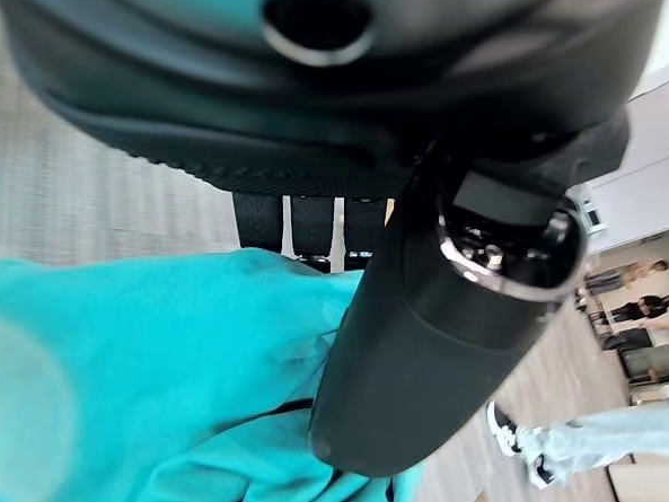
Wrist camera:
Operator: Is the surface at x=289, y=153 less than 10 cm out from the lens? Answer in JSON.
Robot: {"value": true}
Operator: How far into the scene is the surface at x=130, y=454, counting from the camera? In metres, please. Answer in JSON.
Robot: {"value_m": 0.121}
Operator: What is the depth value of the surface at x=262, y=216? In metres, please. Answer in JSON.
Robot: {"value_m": 0.136}
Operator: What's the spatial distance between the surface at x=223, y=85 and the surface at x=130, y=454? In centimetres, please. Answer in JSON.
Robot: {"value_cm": 13.2}
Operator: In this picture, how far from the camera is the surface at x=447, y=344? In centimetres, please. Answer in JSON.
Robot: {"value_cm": 6.0}
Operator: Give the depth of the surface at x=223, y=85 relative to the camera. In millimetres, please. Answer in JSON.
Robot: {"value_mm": 50}
